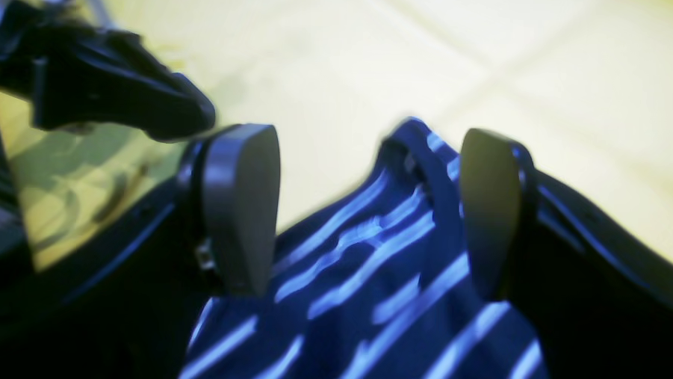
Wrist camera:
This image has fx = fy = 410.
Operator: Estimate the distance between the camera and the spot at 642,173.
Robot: Roughly 27.1cm from the viewpoint.
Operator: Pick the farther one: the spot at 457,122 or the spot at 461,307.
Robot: Looks like the spot at 457,122.
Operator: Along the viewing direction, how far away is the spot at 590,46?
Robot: Around 32.7cm.
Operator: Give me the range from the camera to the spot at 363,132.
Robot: 31.4cm.
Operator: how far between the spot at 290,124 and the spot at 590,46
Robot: Close to 26.1cm.
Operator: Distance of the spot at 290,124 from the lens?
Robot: Approximately 32.7cm.
